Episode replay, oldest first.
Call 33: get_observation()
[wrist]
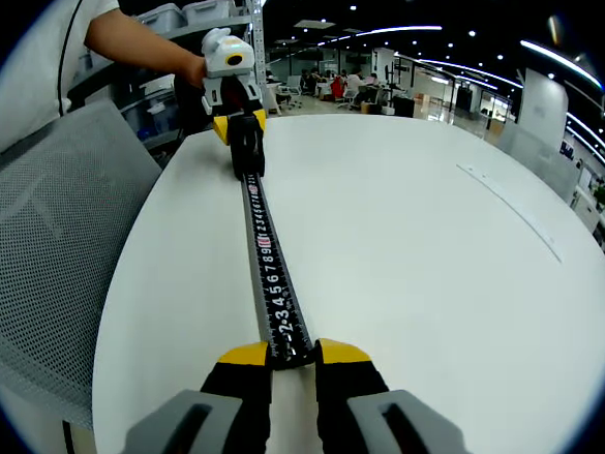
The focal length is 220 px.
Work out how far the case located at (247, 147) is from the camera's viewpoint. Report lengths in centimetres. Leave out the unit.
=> 26.9
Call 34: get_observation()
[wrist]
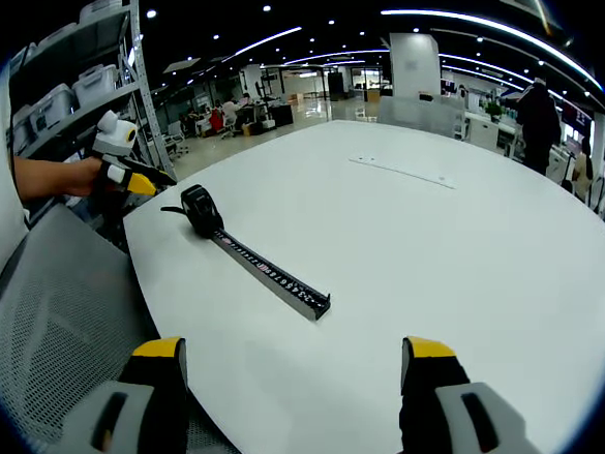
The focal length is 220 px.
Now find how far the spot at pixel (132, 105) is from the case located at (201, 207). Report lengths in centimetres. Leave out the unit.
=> 149.8
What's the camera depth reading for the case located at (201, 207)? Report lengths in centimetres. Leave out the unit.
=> 34.1
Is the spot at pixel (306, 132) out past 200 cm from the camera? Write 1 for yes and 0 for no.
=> 0
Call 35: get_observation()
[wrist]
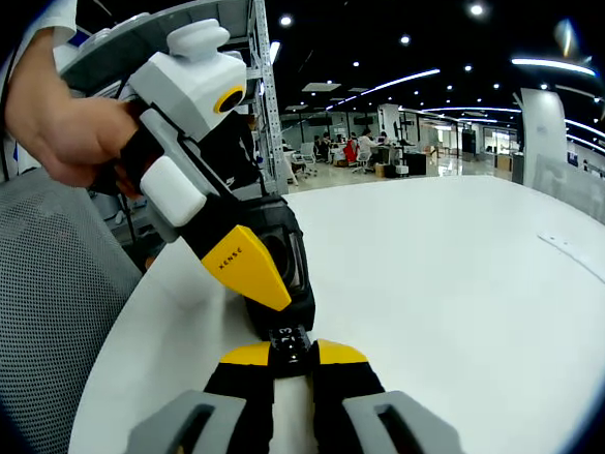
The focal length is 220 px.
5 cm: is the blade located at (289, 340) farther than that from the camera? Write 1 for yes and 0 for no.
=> 1
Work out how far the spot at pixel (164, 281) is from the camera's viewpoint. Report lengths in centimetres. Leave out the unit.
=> 21.5
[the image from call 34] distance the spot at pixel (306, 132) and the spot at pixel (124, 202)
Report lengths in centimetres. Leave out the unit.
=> 96.4
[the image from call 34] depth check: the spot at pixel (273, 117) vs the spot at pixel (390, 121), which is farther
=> spot at pixel (273, 117)
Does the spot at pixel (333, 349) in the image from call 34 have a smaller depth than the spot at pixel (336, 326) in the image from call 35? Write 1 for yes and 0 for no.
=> 0
